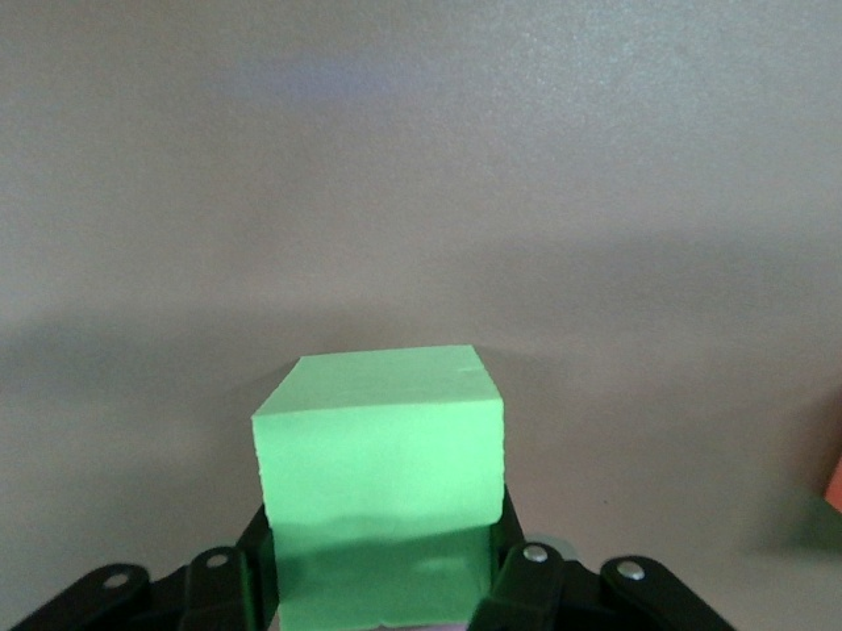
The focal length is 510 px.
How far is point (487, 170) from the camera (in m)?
0.168
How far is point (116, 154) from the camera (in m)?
0.162
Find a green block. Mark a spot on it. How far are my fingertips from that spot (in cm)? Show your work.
Where the fingertips would meet: at (390, 502), depth ≈ 16.4 cm
Green block: at (378, 443), depth ≈ 11.8 cm
Forward = object depth - fingertip depth = 11.8 - 16.4 = -4.6 cm
Right of the fingertips ≈ 0.0 cm
Down from the fingertips ≈ -3.1 cm
Distance = √(forward² + right² + down²) = √((-4.6)² + 0.0² + (-3.1)²) = 5.5 cm
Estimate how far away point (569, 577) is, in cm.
11.0
